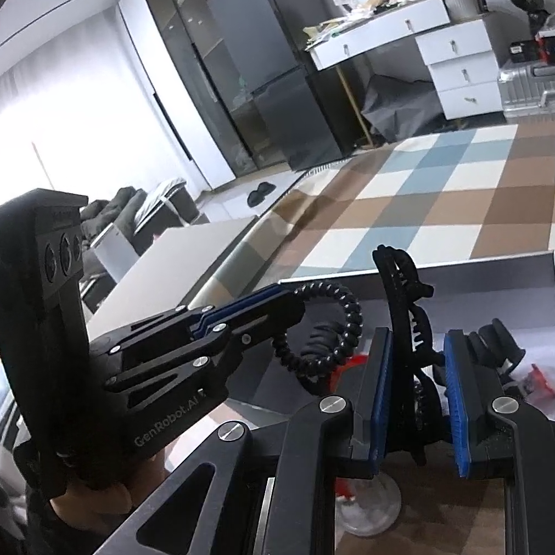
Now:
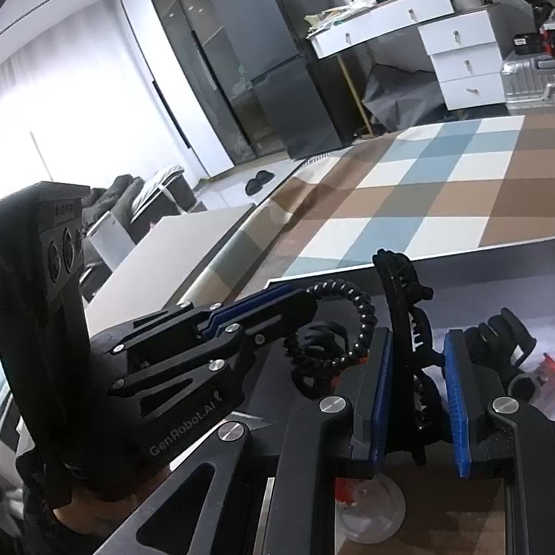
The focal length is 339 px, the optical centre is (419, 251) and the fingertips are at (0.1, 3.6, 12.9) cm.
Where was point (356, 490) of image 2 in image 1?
[354, 484]
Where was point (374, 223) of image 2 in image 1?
[372, 233]
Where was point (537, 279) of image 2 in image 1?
[527, 291]
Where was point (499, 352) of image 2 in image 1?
[487, 362]
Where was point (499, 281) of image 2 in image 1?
[491, 292]
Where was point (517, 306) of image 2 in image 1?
[507, 317]
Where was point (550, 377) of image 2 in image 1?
[536, 388]
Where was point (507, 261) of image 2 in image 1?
[498, 273]
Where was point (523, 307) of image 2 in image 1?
[513, 318]
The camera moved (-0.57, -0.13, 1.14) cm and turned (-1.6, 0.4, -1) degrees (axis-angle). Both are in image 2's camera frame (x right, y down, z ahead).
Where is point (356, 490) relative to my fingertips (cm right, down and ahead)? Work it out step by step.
In image 1: (354, 484)
Lens distortion: significant, but it mostly cancels in the depth
Corrected for the turn = (354, 484) rotated by (1.6, -0.4, 1) degrees = (349, 469)
Parallax in y = 469 - 490 = -21 px
Pixels from centre = 469 - 251 = 218 px
Depth = (focal length × move down - pixels from centre × move ahead) / parallax = (339 × (-0.13) - 218 × 1.14) / (-21) = (-44.07 - 248.52) / (-21) = -292.59 / (-21) = 13.9 cm
Right of the camera ≈ -3.2 cm
Down from the camera ≈ 12.1 cm
Offset = (right, down, depth) - fingertips = (-3.2, 12.1, 13.9) - (0.1, 3.6, 12.9) = (-3.3, 8.5, 1.0) cm
Between the fingers? no
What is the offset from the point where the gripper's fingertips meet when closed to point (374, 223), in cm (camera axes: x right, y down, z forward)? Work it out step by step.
In image 1: (372, 233)
Lens distortion: small
Corrected for the turn = (372, 233) rotated by (1.6, -0.4, 1) degrees = (370, 223)
Parallax in x = 370 - 374 = -4 px, too small to triangulate
Estimated depth ≈ 34.3 cm
Right of the camera ≈ -4.7 cm
Down from the camera ≈ -2.8 cm
Offset = (right, down, depth) - fingertips = (-4.7, -2.8, 34.3) - (0.1, 3.6, 12.9) = (-4.8, -6.4, 21.4) cm
Between the fingers? no
